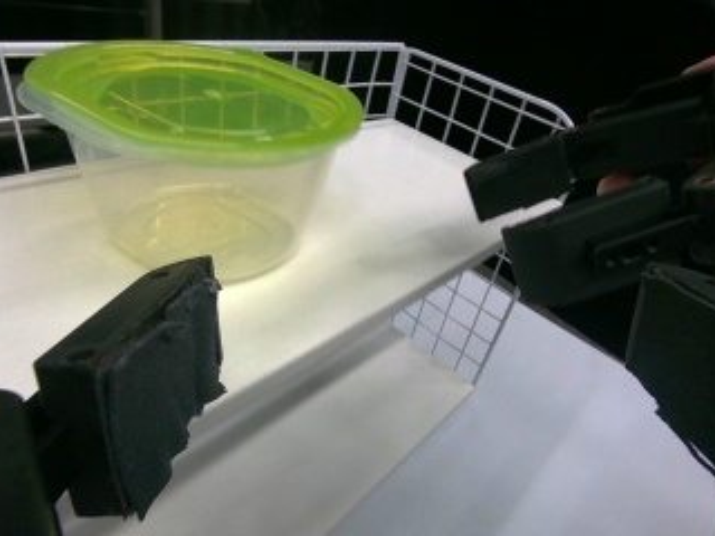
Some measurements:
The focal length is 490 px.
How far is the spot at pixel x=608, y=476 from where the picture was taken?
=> That's 0.386 m.
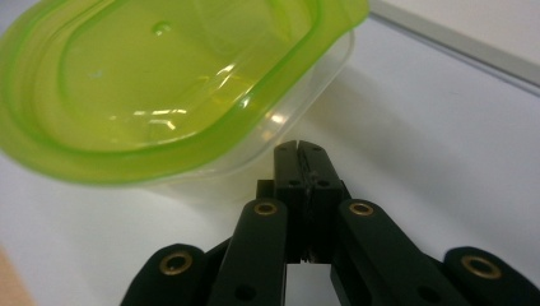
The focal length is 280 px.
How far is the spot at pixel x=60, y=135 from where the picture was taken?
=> That's 0.135 m.
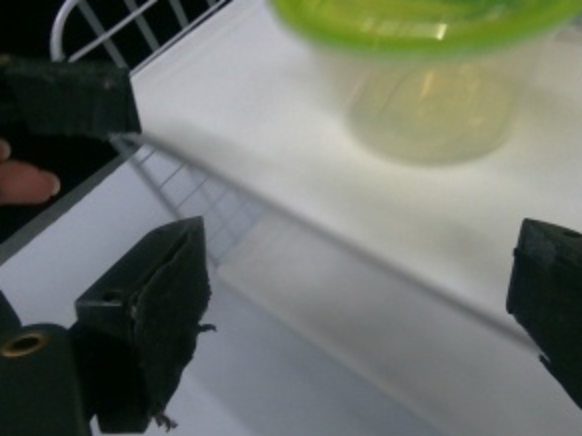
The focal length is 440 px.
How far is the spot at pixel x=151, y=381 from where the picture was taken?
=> That's 0.070 m.
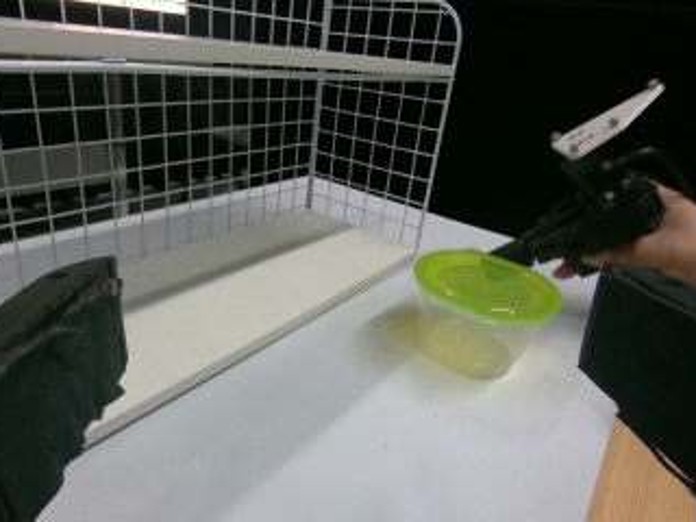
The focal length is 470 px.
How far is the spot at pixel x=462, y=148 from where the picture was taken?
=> That's 0.871 m.
